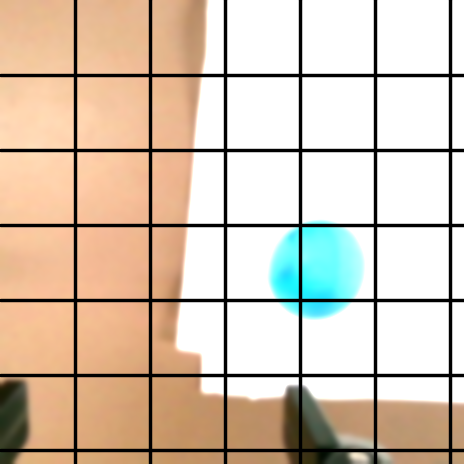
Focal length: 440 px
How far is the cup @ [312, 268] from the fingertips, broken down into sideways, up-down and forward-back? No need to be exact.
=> It needs 124 mm right, 16 mm up and 227 mm forward.
